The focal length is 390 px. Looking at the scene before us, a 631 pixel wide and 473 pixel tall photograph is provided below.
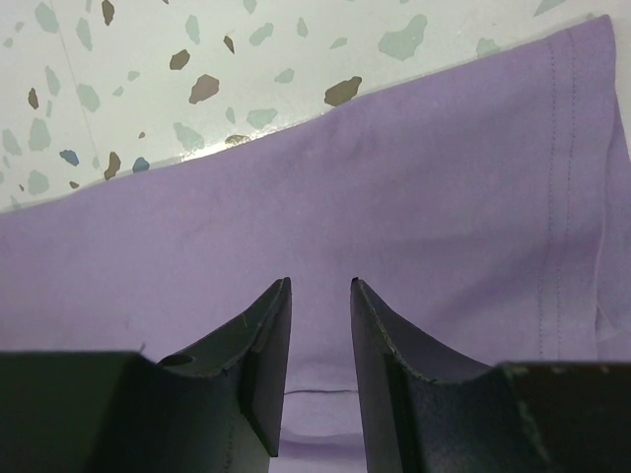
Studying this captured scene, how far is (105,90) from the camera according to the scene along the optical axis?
226mm

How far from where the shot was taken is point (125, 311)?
266 millimetres

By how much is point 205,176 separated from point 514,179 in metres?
0.157

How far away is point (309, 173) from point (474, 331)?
114 mm

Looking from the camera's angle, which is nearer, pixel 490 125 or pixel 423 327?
pixel 490 125

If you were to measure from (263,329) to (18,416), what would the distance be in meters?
0.064

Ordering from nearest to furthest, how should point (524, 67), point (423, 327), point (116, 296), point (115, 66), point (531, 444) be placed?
point (531, 444) < point (524, 67) < point (423, 327) < point (115, 66) < point (116, 296)

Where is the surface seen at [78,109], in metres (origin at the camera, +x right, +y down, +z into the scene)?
(-0.151, -0.082, 0.236)

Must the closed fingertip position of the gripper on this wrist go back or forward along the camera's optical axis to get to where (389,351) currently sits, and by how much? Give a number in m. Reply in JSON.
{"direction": "back", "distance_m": 0.070}

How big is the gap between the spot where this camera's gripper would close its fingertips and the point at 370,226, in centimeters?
5.8

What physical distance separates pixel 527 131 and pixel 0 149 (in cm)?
32.7

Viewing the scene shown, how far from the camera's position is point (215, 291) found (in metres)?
0.236

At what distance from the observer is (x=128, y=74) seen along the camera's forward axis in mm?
218

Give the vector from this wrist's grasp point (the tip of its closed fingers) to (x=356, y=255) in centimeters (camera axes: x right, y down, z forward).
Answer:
(1.8, -1.1, 5.2)

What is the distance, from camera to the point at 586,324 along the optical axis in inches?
6.83

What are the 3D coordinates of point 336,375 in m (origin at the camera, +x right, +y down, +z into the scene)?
(0.008, 0.077, 0.224)

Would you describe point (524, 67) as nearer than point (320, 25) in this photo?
Yes

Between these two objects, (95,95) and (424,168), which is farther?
(95,95)

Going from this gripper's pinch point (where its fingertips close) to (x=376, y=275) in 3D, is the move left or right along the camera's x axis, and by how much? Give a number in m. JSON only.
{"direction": "right", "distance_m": 0.029}

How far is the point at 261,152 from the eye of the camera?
0.201m

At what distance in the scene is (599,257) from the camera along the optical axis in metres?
0.165

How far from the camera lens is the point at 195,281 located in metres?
0.239

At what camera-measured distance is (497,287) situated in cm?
18.2

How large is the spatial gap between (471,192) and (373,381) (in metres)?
0.119

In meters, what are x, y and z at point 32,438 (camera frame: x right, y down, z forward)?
(-0.023, 0.015, 0.030)

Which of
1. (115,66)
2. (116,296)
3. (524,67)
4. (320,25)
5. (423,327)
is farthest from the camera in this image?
(116,296)

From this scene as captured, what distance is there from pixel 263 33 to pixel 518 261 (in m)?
0.162
